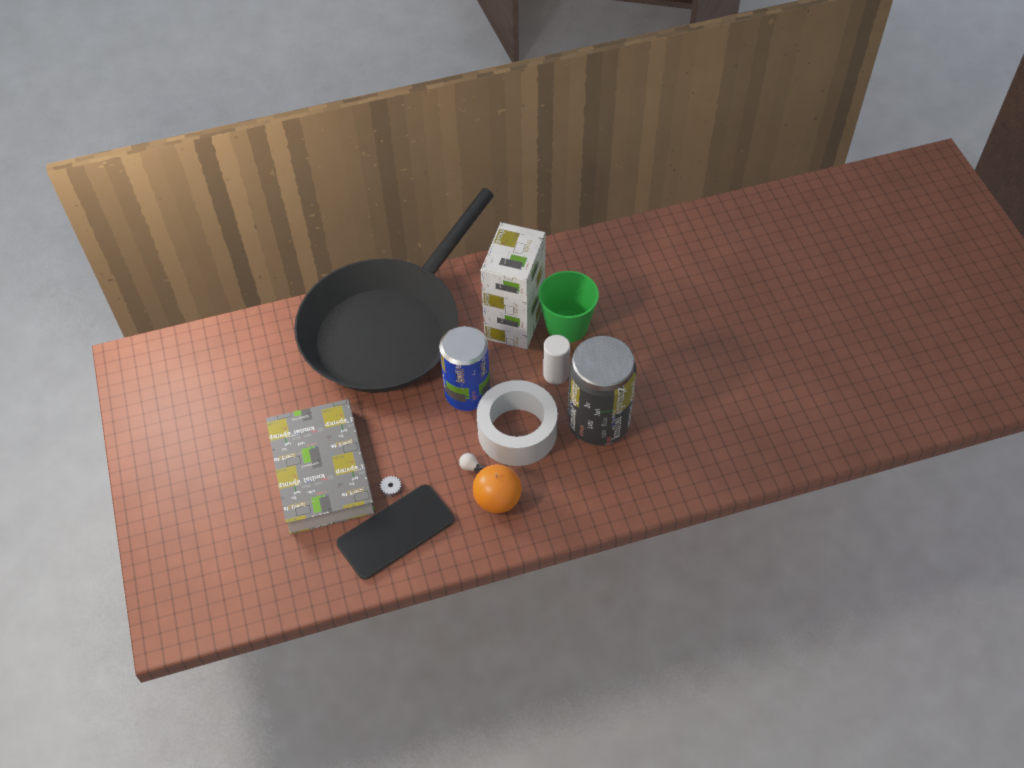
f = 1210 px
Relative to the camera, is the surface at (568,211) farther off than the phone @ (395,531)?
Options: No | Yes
Yes
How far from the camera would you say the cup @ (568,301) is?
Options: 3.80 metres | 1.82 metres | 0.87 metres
1.82 metres
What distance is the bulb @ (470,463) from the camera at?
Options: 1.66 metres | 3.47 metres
1.66 metres
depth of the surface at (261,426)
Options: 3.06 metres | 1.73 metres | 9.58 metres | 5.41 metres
1.73 metres
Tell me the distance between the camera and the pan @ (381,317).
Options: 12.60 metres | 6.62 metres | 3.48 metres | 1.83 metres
1.83 metres
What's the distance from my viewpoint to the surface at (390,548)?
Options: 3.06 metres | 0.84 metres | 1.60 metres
1.60 metres
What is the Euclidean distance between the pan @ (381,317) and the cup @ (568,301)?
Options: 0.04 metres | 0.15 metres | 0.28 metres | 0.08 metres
0.28 metres
